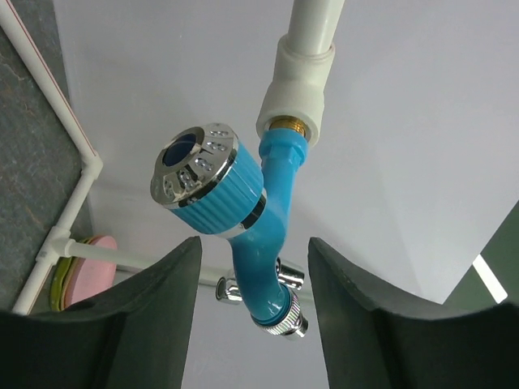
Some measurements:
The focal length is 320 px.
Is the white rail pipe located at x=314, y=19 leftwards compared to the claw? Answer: No
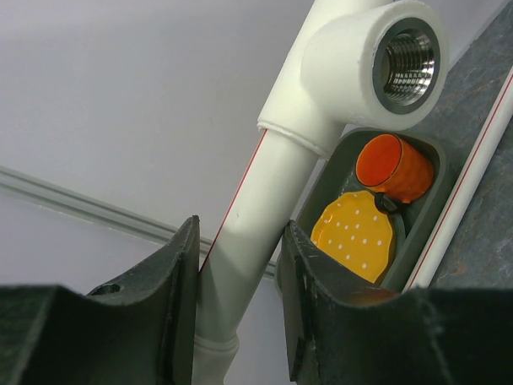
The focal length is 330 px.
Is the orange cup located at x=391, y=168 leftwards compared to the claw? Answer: No
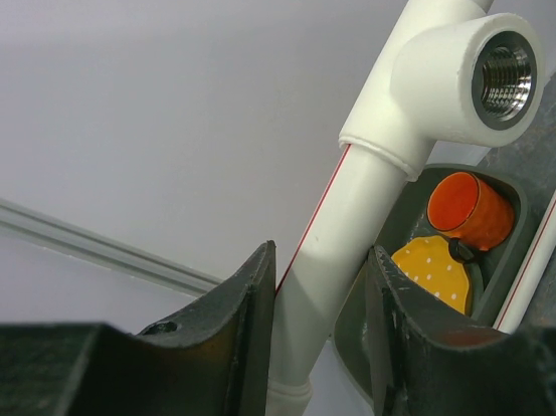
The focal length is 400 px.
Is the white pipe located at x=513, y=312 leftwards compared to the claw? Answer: No
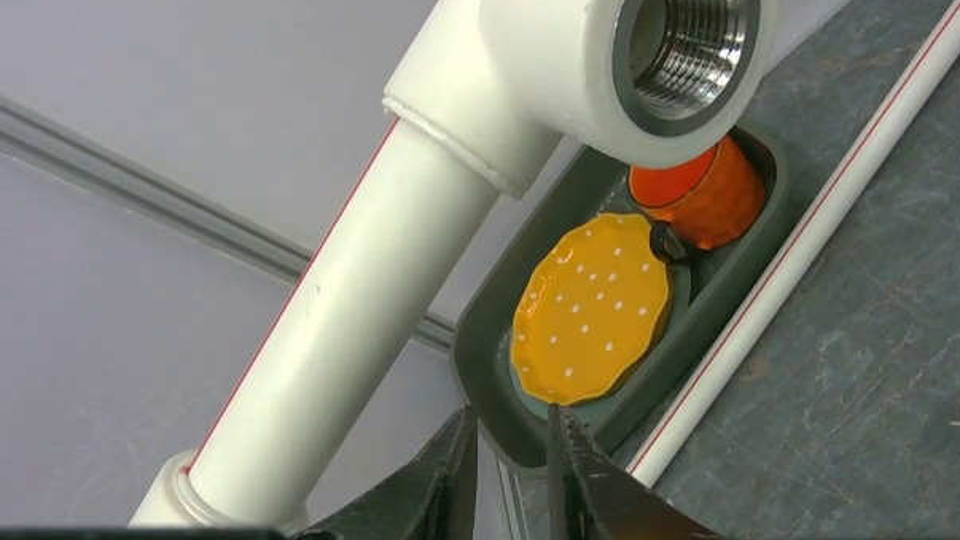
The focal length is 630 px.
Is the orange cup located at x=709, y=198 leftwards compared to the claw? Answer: No
